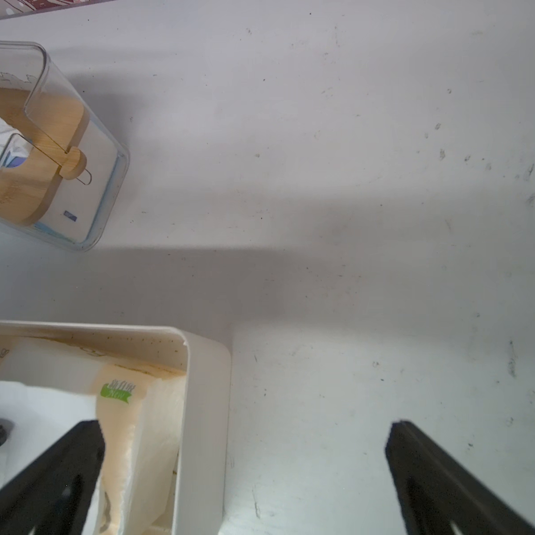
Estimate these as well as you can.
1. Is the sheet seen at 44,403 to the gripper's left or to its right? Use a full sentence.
To bring the tool in line with the sheet seen at 44,403, nudge it left.
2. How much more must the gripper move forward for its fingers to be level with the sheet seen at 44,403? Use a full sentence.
Moving straight along its axis, the tool tip reaches the level of the sheet seen at 44,403 after 0.046 meters.
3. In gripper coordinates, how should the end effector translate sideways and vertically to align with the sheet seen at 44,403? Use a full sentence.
Aligning the claw with the sheet seen at 44,403 in the gripper frame takes 0.104 meters left and 0.043 meters down.
